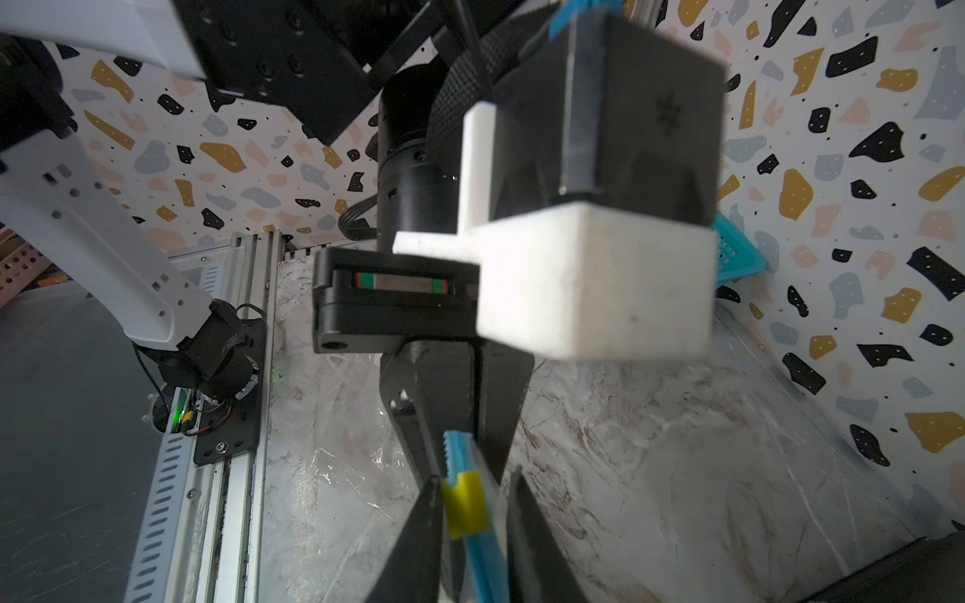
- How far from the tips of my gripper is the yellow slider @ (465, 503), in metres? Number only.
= 0.008
